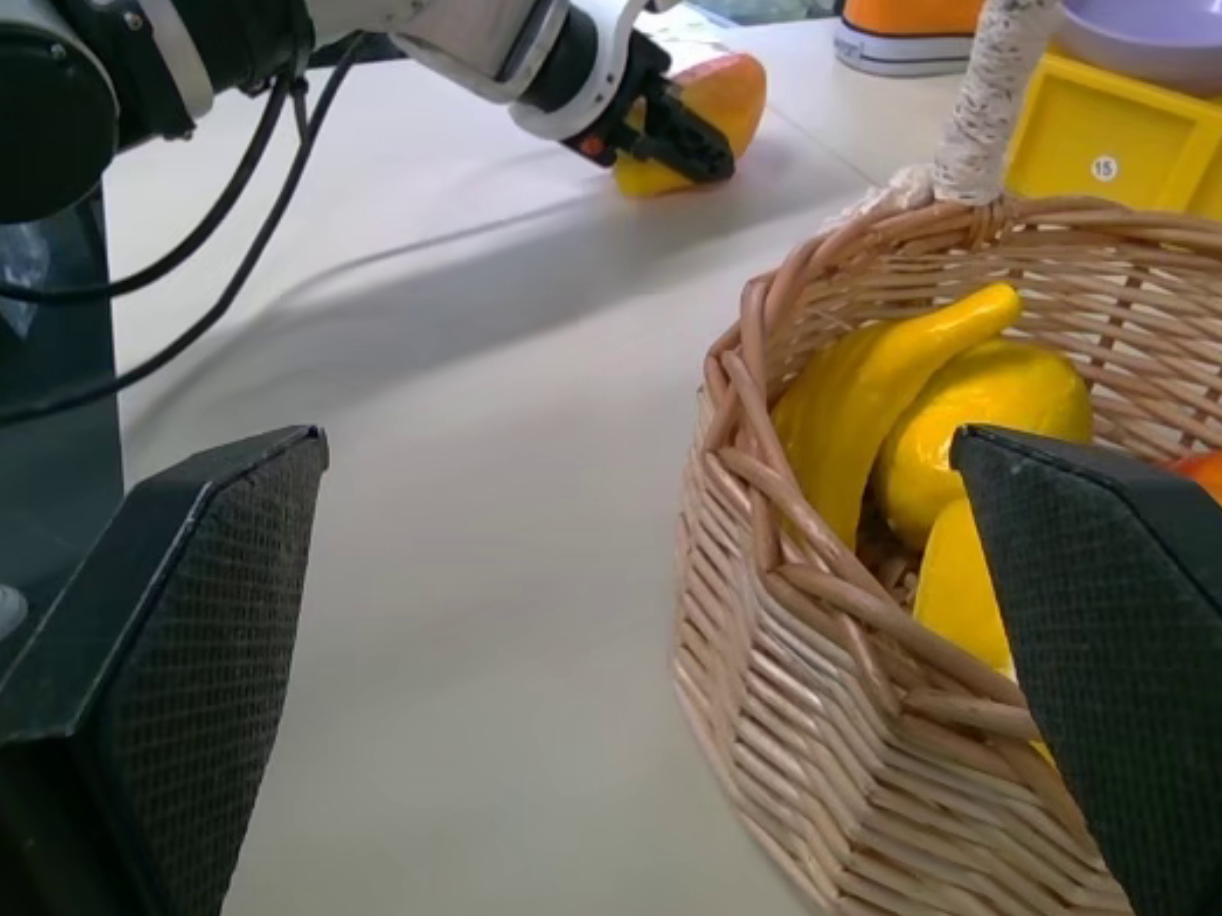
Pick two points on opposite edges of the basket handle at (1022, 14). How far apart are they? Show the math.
Actual span: about 1.7 cm
Edge pixels: (987, 0), (1054, 28)
Apparent span = sqrt((1054 - 987)^2 + (28 - 0)^2) = 73 px
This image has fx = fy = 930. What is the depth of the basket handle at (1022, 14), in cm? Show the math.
Distance from the camera = focal length * actual span / apparent span = 930 * 1.7 / 73 = 21.7 cm
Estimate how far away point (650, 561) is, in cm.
29.0
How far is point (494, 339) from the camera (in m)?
0.379
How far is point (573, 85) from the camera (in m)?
0.381
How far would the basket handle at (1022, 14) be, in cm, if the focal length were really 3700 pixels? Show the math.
Distance from the camera = focal length * actual span / apparent span = 3700 * 1.7 / 73 = 86.2 cm
